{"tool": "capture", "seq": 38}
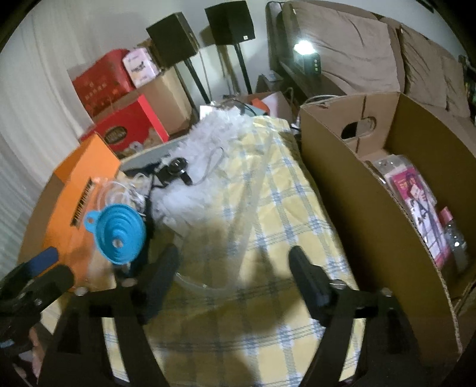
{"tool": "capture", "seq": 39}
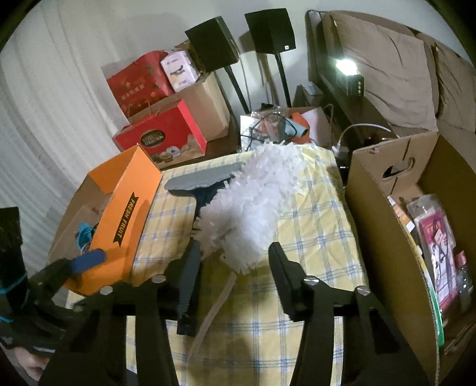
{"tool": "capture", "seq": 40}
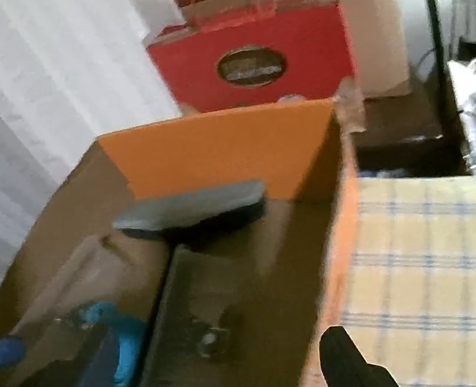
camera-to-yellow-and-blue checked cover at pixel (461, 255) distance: 8.7 in
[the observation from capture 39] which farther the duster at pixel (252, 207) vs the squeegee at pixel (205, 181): the squeegee
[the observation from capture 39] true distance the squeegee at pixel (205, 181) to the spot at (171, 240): 4.3 in
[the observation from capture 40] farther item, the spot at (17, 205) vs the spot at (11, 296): the spot at (17, 205)
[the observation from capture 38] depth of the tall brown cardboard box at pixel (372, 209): 5.0 in
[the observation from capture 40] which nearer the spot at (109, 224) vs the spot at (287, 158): the spot at (287, 158)
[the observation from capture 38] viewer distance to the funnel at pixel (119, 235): 7.4 in
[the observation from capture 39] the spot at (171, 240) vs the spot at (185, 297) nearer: the spot at (185, 297)
